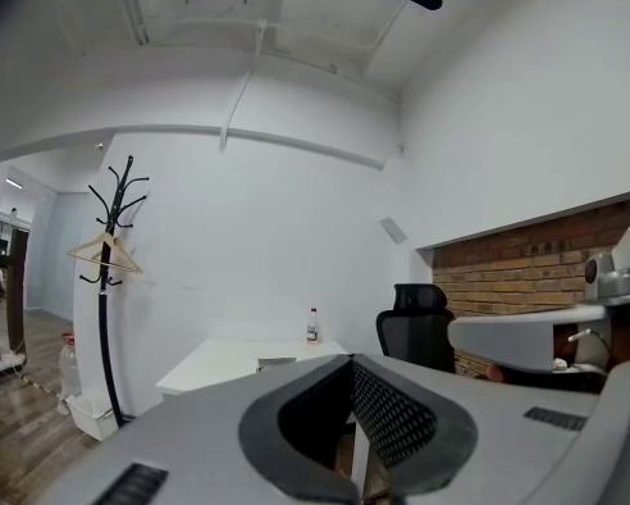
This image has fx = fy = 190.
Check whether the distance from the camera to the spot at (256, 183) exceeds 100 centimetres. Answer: yes
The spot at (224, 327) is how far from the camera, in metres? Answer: around 1.158 metres
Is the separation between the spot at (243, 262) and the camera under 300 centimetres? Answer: yes
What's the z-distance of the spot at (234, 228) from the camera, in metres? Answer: around 1.273 metres
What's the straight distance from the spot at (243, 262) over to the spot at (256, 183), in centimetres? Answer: around 55.6 centimetres
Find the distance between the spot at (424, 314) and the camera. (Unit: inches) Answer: around 37.3 inches
